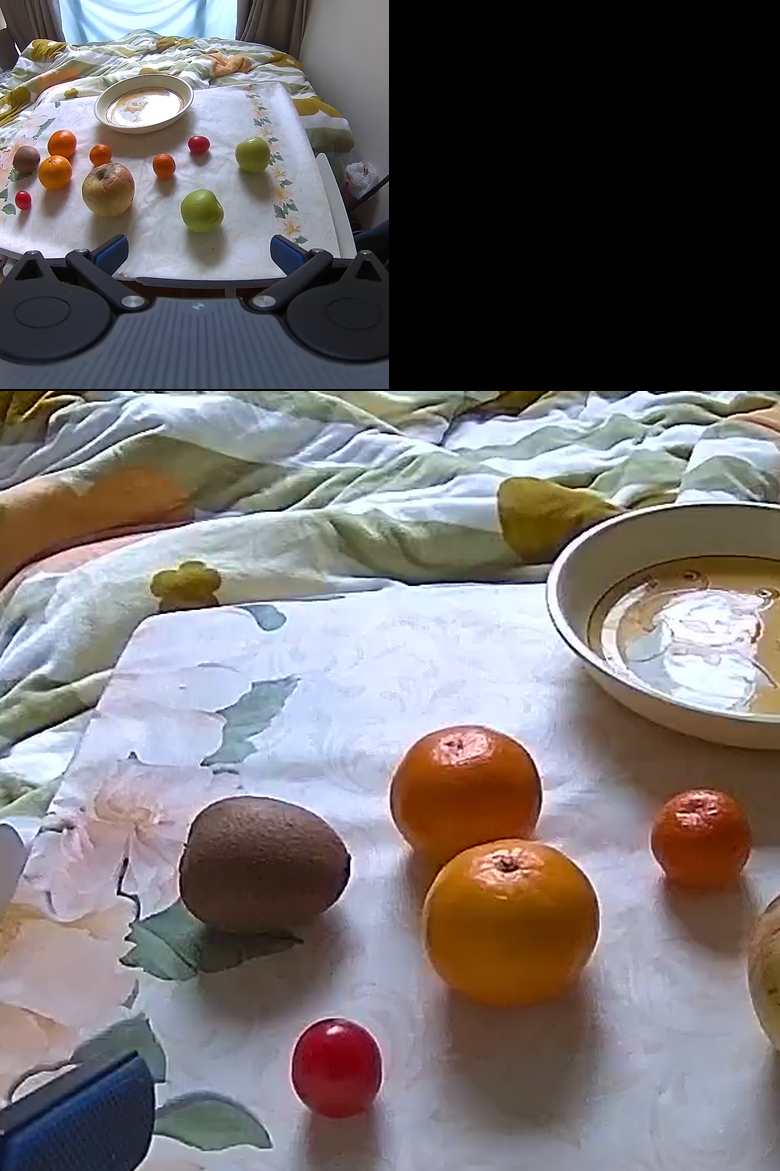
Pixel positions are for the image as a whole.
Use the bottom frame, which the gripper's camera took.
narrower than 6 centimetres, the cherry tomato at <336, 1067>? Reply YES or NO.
YES.
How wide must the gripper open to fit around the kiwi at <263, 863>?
About 6.1 centimetres across.
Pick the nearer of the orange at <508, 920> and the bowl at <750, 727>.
the orange
